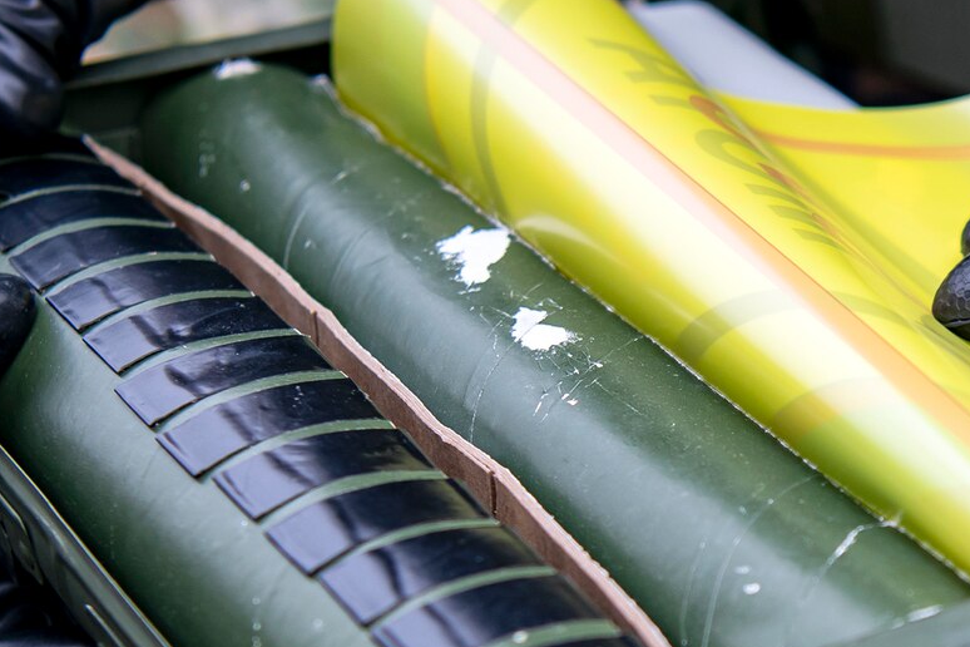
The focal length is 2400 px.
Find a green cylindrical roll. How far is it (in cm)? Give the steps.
Location: (542, 376)
Edges: (173, 90), (865, 632)
Apparent size = √((865 - 173)² + (632 - 90)²) = 879 px
Physical size ≈ 20.5 cm
Depth = focal length × physical size / apparent size = 2400 × 20.5 / 879 = 56.0 cm
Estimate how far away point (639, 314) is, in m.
0.581
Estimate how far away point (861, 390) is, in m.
0.541
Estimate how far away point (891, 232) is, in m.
0.615
